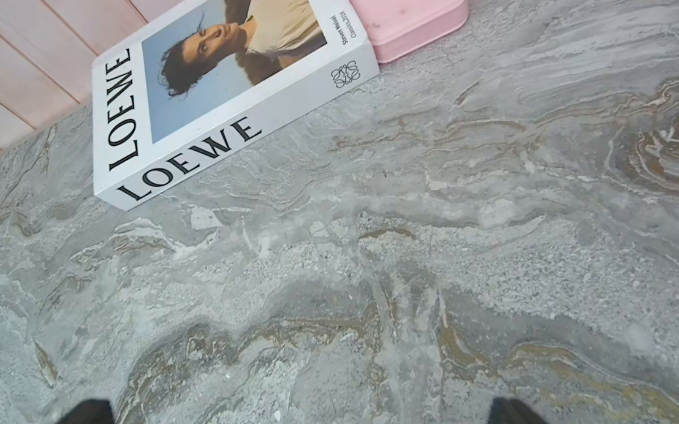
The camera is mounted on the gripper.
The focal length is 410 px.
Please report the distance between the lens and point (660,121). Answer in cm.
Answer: 27.5 centimeters
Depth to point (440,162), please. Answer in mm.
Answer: 309 millimeters
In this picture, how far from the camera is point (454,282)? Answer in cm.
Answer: 27.6 centimeters
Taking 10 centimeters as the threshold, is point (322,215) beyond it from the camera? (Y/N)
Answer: Y
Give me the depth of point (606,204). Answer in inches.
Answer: 10.5 inches
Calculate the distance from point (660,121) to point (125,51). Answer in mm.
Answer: 467 millimeters
